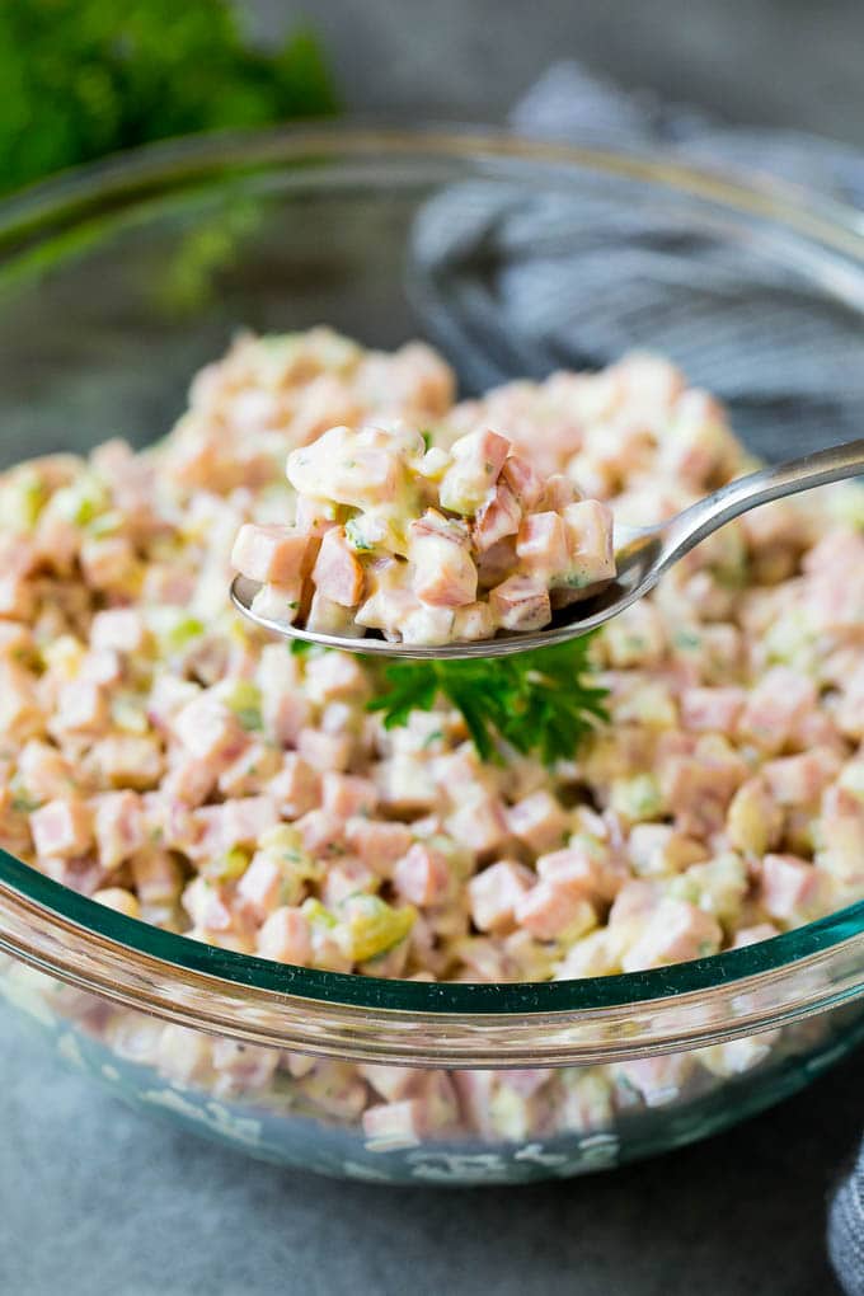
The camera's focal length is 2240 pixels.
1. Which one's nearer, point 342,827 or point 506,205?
point 342,827
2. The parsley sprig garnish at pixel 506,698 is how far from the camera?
41.8 centimetres
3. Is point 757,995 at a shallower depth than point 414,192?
yes
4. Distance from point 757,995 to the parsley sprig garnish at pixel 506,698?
7.9 centimetres
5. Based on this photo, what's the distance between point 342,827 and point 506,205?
20.5 centimetres
